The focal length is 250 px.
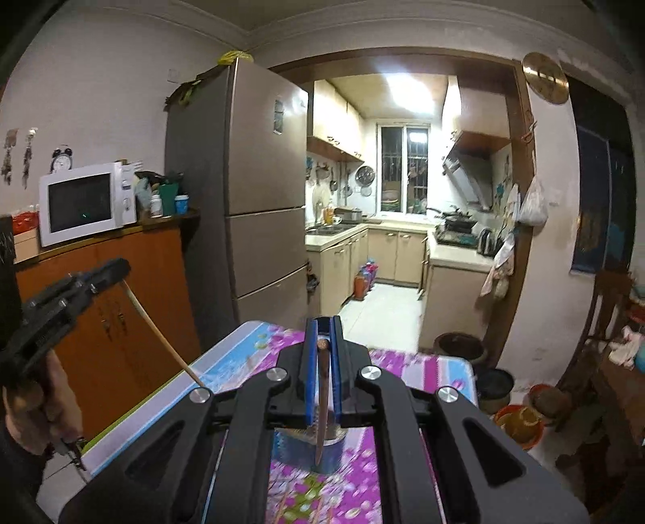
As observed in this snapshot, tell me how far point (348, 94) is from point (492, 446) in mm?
2982

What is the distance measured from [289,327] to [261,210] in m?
0.691

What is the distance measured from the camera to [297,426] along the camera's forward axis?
65 millimetres

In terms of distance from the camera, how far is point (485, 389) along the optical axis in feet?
3.639

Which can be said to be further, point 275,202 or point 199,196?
point 275,202

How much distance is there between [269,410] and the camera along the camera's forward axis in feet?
0.213

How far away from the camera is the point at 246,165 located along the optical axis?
920mm

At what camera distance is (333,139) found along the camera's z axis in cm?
214.3

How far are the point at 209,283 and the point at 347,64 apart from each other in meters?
1.539

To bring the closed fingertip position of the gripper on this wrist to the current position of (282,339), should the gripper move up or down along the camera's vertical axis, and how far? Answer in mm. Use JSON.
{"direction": "down", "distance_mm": 200}

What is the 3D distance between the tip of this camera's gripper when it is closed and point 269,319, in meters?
1.140

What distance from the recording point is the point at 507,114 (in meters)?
1.044

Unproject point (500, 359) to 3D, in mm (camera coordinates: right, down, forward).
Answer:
(1141, 601, 1214)

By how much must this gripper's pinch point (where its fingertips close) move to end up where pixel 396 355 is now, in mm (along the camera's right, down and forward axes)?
(217, 229, 554)

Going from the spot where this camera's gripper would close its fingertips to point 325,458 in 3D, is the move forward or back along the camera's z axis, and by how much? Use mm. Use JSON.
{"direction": "forward", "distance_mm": 175}

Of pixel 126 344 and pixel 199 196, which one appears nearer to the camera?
pixel 126 344

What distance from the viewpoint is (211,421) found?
2.37 inches

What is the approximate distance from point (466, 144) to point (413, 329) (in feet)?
5.568

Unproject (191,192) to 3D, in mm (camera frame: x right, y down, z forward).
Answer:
(-622, -350, 1004)

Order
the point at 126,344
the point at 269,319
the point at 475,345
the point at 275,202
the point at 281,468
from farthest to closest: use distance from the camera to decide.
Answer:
the point at 475,345 → the point at 269,319 → the point at 275,202 → the point at 126,344 → the point at 281,468

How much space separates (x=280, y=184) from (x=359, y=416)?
3.857 ft

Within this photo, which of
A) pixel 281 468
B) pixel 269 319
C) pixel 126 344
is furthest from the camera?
pixel 269 319

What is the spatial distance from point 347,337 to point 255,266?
1278mm

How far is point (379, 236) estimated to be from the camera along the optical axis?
311.9cm

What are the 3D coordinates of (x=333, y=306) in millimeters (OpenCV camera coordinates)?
(94, 372, 2278)

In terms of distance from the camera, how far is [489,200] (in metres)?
1.749

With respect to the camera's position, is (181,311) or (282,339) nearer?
(282,339)
